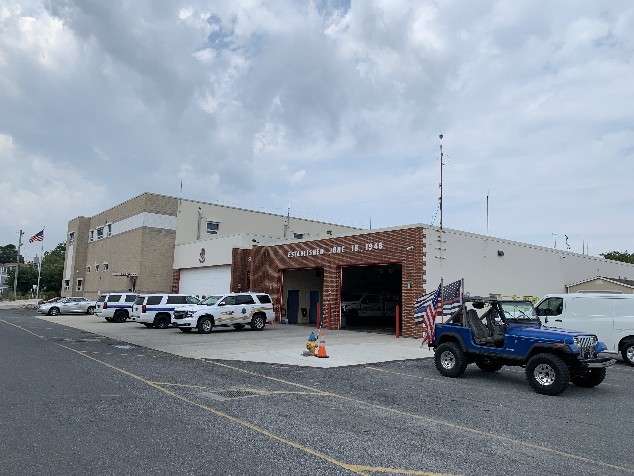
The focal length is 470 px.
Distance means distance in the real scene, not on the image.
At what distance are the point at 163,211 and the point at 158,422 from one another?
34.7m

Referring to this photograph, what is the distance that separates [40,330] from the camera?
2162 centimetres

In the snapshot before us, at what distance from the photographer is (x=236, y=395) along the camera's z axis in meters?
8.38

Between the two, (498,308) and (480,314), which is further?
(480,314)

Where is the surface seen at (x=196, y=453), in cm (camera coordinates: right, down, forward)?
(-131, 234, 516)

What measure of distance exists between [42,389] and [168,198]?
3249cm

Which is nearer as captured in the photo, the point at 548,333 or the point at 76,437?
the point at 76,437

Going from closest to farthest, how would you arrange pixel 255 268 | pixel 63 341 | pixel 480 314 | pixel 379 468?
pixel 379 468 < pixel 480 314 < pixel 63 341 < pixel 255 268

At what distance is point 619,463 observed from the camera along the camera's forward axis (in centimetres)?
525

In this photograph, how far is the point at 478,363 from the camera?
11.3 metres

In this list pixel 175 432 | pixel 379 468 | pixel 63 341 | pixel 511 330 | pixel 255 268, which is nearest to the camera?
pixel 379 468

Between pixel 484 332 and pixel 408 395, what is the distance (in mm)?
2850

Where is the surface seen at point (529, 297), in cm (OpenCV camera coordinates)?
(1055, 294, 2353)

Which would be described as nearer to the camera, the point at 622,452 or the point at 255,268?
the point at 622,452

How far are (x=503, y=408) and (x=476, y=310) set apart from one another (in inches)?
177

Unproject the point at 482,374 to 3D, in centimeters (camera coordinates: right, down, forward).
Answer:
(395, 326, 1134)

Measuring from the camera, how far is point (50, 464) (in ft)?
15.5

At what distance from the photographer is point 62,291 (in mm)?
53844

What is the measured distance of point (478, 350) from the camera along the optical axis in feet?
34.0

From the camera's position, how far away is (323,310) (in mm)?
24359

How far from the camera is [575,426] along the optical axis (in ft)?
22.3

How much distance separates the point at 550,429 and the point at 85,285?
167ft

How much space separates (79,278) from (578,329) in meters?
49.1
